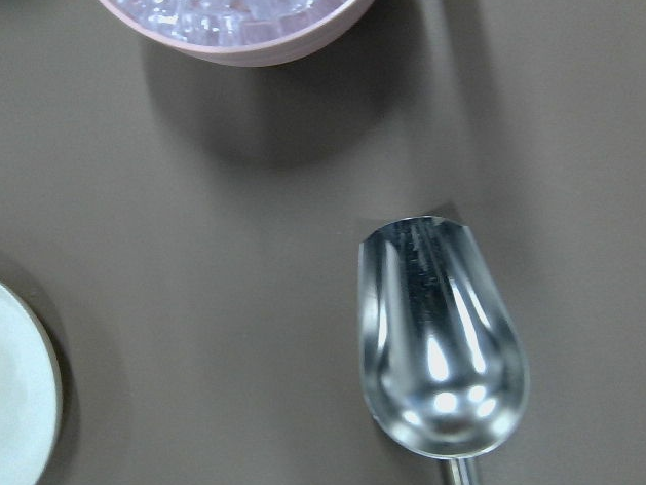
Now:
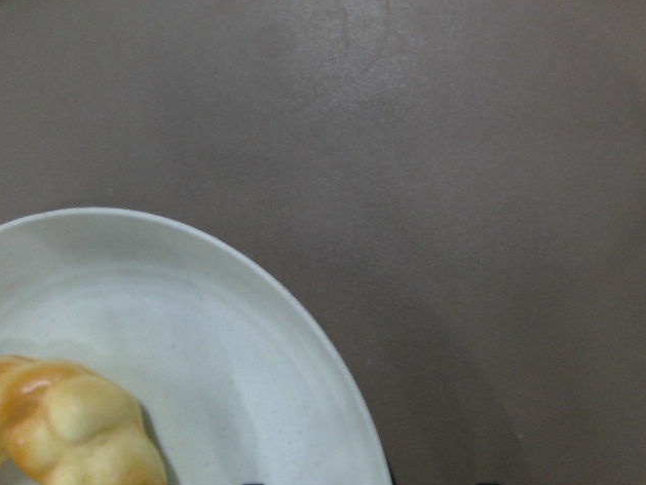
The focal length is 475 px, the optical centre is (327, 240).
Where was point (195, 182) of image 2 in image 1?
[1, 240]
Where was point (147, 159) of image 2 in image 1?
out of view
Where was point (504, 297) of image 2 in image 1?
[117, 325]
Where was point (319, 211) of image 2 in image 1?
[52, 268]
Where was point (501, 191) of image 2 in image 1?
[126, 279]
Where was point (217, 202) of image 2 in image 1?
[9, 252]
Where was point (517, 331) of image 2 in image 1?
[118, 340]
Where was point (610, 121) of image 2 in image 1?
[175, 261]
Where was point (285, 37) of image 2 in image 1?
[53, 180]
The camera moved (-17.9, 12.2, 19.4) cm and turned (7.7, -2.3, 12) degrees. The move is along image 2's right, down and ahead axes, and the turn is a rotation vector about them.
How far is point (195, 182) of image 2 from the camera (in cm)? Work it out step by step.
In image 1: (1, 240)
Lens distortion: small
Without the rotation = (1, 240) rotated by (-7.7, 2.3, -12) degrees = (36, 369)
Shift in y = 369 - 182 = 187 px
Pixels from centre = 369 - 240 = 129 px
Depth = (focal length * move down - pixels from centre * move ahead) / shift = (475 * 12.2 - 129 * 19.4) / 187 = (5795 - 2502.6) / 187 = 3292.4 / 187 = 17.6 cm
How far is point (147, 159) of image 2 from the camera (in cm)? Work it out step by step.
In image 1: out of view, so can't triangulate
Depth ~ 18.1 cm
